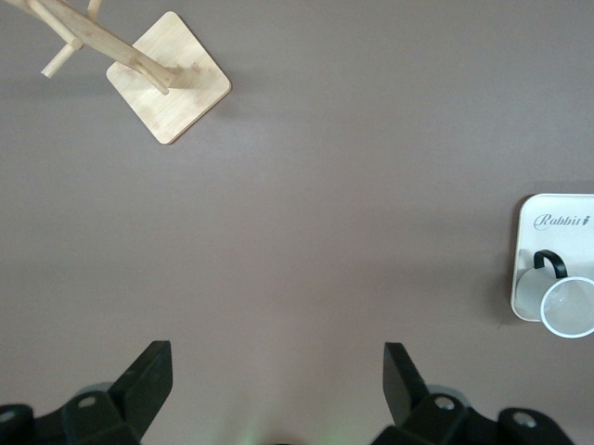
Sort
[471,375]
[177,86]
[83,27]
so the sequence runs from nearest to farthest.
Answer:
[83,27], [177,86], [471,375]

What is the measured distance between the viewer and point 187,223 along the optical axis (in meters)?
0.65

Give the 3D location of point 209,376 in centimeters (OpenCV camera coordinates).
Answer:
(-17.5, 29.1, 69.3)

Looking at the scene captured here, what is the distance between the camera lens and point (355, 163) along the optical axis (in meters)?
0.61

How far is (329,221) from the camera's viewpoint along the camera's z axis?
2.074ft

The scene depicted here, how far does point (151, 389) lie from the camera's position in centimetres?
13.2

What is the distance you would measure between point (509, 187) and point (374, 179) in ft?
0.74

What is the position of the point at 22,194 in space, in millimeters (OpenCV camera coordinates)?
(-520, -60, 668)

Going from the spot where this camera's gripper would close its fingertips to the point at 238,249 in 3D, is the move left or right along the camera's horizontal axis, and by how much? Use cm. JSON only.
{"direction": "left", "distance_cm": 10.0}

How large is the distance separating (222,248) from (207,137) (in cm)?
19.9

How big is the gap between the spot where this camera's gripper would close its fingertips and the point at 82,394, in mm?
80

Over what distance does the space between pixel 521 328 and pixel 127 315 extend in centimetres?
72.6

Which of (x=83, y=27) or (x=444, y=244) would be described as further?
(x=444, y=244)

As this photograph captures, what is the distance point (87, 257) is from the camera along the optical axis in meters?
0.68

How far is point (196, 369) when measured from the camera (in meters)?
0.69

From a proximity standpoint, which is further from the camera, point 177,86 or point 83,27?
point 177,86

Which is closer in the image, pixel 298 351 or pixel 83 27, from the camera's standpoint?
pixel 83 27

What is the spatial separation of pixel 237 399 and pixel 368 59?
66.2 cm

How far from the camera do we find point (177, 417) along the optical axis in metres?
0.71

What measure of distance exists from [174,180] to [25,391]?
0.54 metres

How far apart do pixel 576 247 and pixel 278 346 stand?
21.55 inches

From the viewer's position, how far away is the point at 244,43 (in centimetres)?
60.0

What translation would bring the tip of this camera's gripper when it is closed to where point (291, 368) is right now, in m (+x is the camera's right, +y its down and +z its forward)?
(-0.005, 0.206, 0.513)

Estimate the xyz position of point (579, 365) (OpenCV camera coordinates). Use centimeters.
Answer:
(49.8, 24.8, 63.5)

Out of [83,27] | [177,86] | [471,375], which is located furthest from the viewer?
[471,375]

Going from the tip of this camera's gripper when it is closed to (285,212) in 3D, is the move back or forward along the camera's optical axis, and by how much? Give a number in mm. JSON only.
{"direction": "forward", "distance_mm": 472}

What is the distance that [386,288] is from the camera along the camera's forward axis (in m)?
0.64
